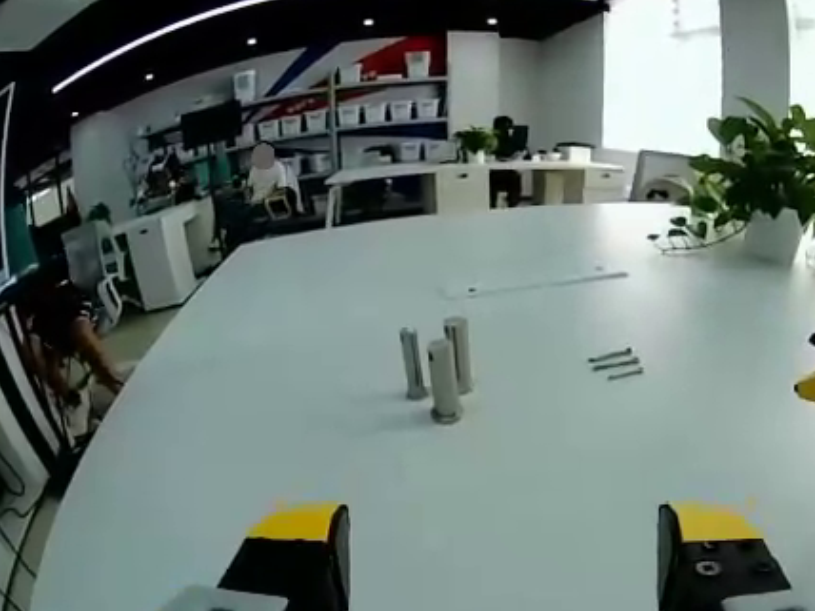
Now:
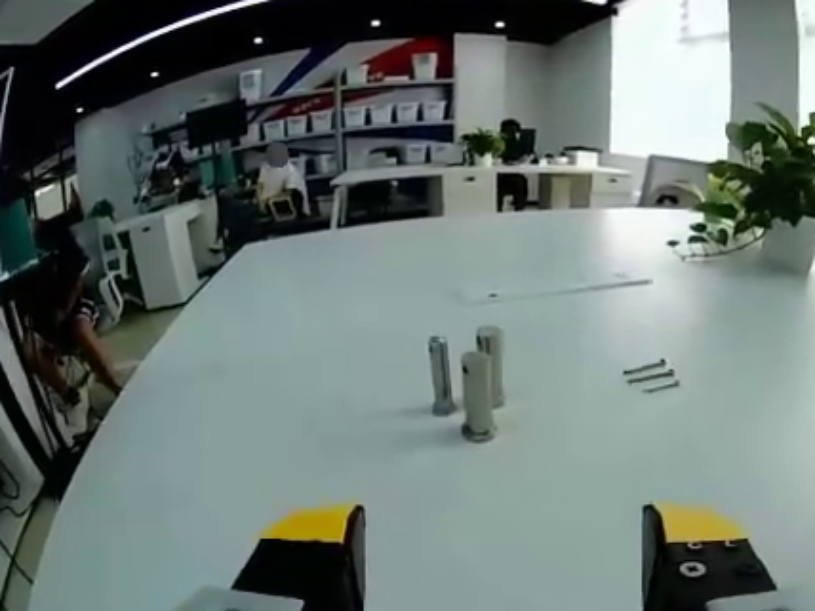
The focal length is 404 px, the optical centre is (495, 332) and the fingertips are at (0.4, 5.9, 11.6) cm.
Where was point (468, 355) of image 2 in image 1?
[433, 344]
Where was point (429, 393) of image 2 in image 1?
[403, 380]
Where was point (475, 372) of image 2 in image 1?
[440, 359]
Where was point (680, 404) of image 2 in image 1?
[648, 391]
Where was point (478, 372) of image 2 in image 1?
[443, 359]
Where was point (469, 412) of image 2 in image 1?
[437, 397]
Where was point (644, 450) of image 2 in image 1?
[607, 433]
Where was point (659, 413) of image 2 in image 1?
[627, 400]
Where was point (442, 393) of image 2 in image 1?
[415, 380]
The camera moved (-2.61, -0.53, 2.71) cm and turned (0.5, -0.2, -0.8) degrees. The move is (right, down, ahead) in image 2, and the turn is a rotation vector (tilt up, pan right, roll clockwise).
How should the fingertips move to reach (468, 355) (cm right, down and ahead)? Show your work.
Same point in image 1: (433, 344)
Lens distortion: small
Without the rotation = (433, 344) rotated by (-0.5, 0.2, 0.8) degrees = (434, 347)
Disparity in x = 434 - 468 = -34 px
Pixels from centre = 434 - 495 = -61 px
Depth = (focal length × move right - pixels from centre × move ahead) / disparity = (404 × (-2.61) - (-61) × 2.71) / (-34) = (-1054.44 - (-165.31)) / (-34) = -889.13 / (-34) = 26.2 cm
Right of the camera = (x - centre x) × depth / focal length = (468 - 495) × 26.2 / 404 = -1.8 cm
Down from the camera = (y - centre y) × depth / focal length = (355 - 332) × 26.2 / 404 = 1.5 cm
From the fingertips = (right, down, depth) - fingertips = (-1.8, 1.5, 26.2) - (0.4, 5.9, 11.6) = (-2.2, -4.4, 14.6) cm
Between the fingers? no
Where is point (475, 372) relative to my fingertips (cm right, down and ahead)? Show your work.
Same point in image 1: (440, 359)
Lens distortion: small
Without the rotation = (440, 359) rotated by (-0.5, 0.2, 0.8) degrees = (441, 362)
Disparity in x = 441 - 475 = -34 px
Pixels from centre = 441 - 495 = -54 px
Depth = (focal length × move right - pixels from centre × move ahead) / disparity = (404 × (-2.61) - (-54) × 2.71) / (-34) = (-1054.44 - (-146.34)) / (-34) = -908.1 / (-34) = 26.7 cm
Right of the camera = (x - centre x) × depth / focal length = (475 - 495) × 26.7 / 404 = -1.3 cm
Down from the camera = (y - centre y) × depth / focal length = (372 - 332) × 26.7 / 404 = 2.6 cm
From the fingertips = (right, down, depth) - fingertips = (-1.3, 2.6, 26.7) - (0.4, 5.9, 11.6) = (-1.7, -3.3, 15.1) cm
Between the fingers? no
